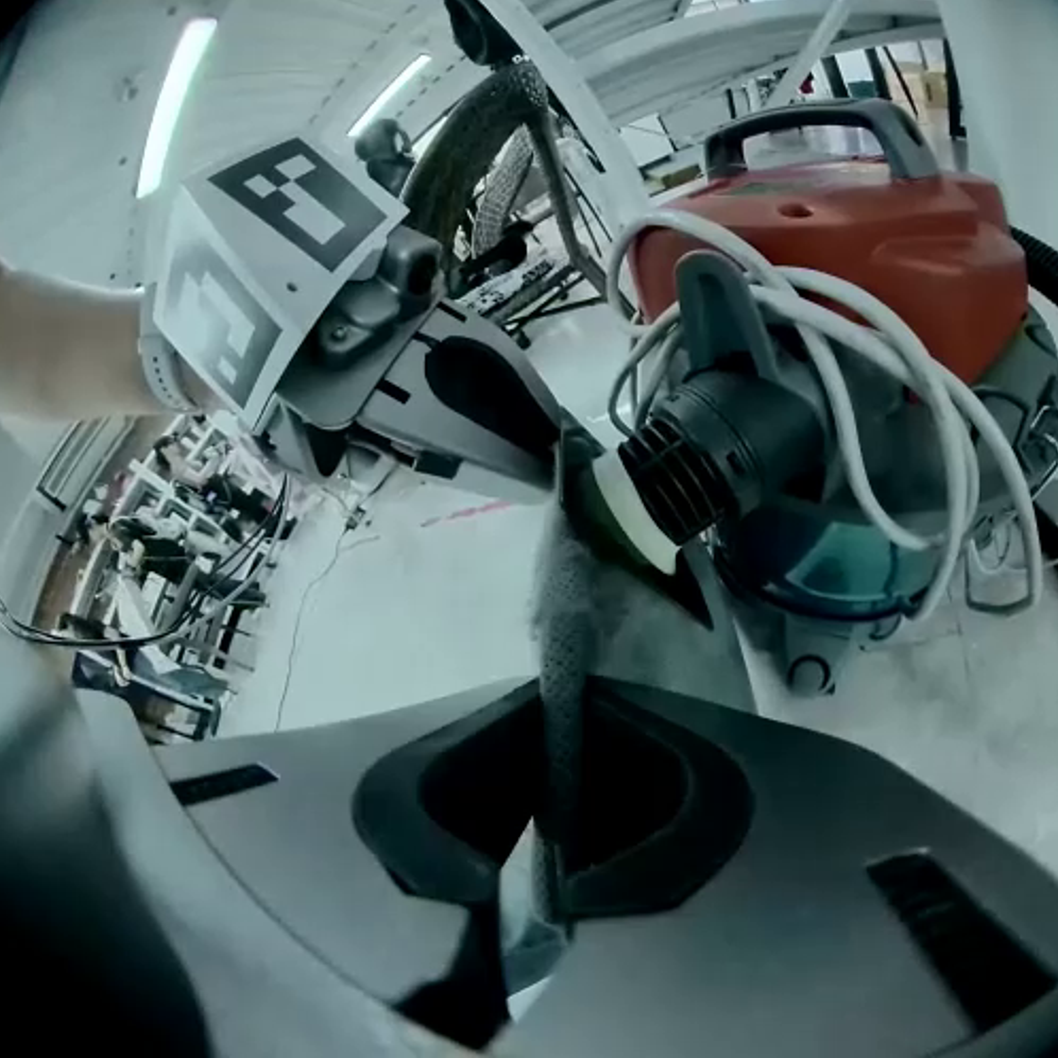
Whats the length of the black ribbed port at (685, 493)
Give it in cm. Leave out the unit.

4.3

